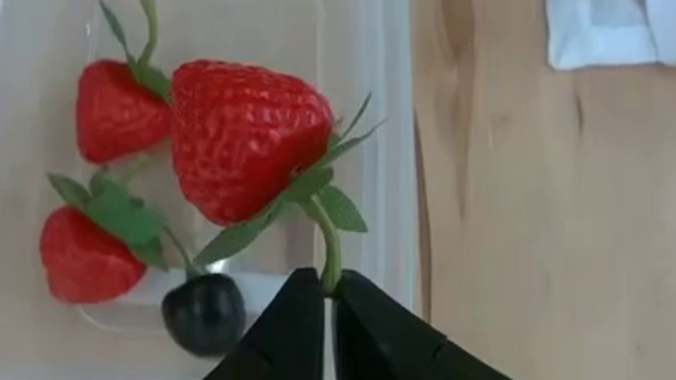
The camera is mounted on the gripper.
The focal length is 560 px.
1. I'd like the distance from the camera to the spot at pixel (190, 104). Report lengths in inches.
4.8 inches.
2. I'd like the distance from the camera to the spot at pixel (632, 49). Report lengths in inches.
7.6 inches.
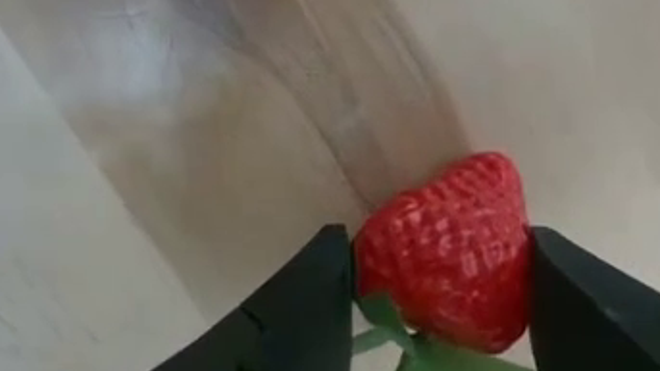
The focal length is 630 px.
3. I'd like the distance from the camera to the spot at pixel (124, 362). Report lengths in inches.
4.9 inches.
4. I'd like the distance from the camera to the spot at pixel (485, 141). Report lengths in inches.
4.5 inches.
